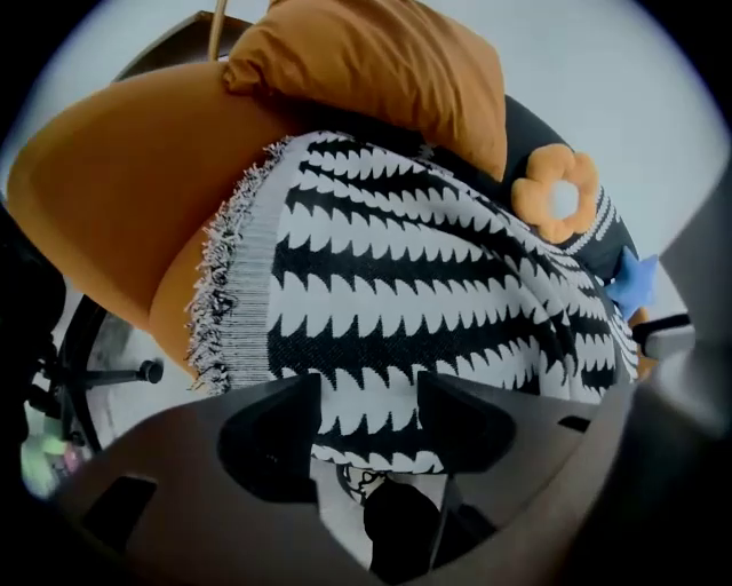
### If I'm looking through this camera, how far away is the surface at <364, 236> in metres? No need to be exact.
0.15

### Tell me how far into the scene the surface at <312, 202> sits, measured from the camera. (Unit: metres) No need to be exact.
0.15

### Which of the surface at <367, 426> and the surface at <460, 259> is the camera farther from?
surface at <460, 259>

### How much distance lies between the surface at <367, 426> and the surface at <364, 236>, point to point in metres? No need to be exact.
0.15

### What's the camera's distance to the surface at <382, 177> in metres? No need to be exact.
0.19

### depth from camera for the surface at <262, 173>
(Unit: metres) No need to be exact.
0.15

### What distance is the surface at <334, 421> from the camera at in metres? No need to be exact.
0.10

